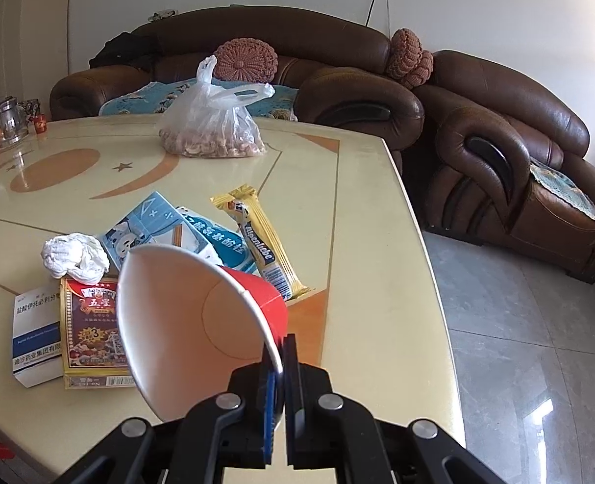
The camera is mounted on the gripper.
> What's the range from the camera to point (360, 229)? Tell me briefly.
Around 0.356 meters.
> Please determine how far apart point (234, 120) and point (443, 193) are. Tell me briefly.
Looks like 1.029 meters.
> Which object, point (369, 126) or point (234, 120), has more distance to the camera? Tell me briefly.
Point (369, 126).
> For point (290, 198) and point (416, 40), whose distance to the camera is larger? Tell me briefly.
Point (416, 40) is more distant.
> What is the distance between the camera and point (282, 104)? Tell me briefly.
1.119 meters from the camera.
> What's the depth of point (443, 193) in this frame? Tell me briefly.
It's 1.185 meters away.
